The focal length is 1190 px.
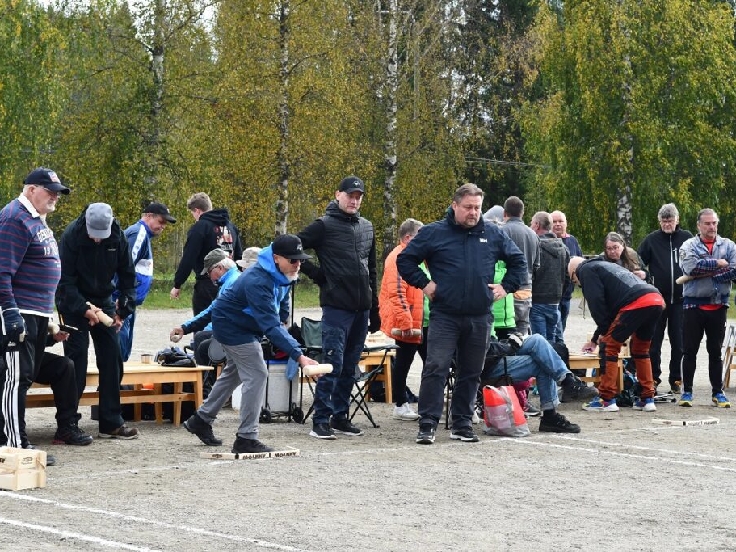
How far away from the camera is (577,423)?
1088 centimetres

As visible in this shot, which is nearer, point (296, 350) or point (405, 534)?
point (405, 534)

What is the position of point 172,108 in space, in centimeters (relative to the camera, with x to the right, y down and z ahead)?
(-479, -410, 2925)

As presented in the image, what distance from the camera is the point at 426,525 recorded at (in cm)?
634

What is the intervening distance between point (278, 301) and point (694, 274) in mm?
5394

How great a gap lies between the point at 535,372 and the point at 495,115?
101 feet

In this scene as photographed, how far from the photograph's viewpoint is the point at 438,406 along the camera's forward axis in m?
9.50

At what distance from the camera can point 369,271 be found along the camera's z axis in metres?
10.0

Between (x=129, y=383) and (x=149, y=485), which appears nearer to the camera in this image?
(x=149, y=485)

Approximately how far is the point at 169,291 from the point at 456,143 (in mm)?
9862

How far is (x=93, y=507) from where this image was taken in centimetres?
659

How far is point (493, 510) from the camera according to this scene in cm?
682

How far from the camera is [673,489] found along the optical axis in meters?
7.63

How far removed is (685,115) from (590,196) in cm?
298

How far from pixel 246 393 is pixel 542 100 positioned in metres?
30.5

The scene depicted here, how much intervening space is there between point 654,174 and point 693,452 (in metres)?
20.3

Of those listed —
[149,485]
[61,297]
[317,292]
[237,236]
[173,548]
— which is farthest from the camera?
[317,292]

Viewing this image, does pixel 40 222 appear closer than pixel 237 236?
Yes

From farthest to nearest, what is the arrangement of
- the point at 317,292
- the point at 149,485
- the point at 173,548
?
the point at 317,292 → the point at 149,485 → the point at 173,548

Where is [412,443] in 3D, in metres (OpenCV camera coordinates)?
(0.35, 1.33, 9.46)

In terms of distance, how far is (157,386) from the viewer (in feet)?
34.4

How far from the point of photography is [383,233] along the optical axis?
32033 mm

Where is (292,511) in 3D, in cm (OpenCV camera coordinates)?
(-42, 131, 666)
